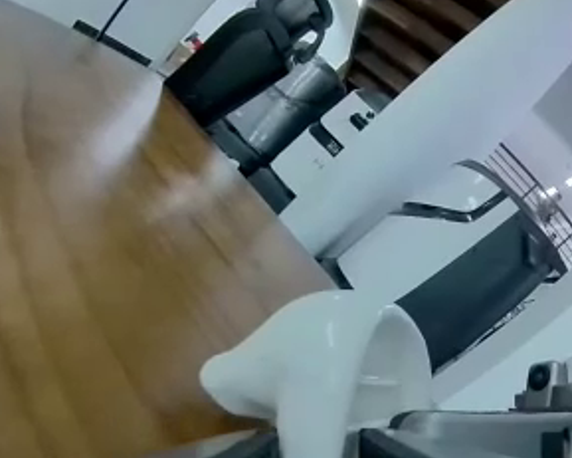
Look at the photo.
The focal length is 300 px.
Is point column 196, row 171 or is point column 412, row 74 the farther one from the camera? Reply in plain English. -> It's point column 412, row 74.
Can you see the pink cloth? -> No.
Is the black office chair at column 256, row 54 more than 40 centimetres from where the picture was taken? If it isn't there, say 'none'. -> Yes.
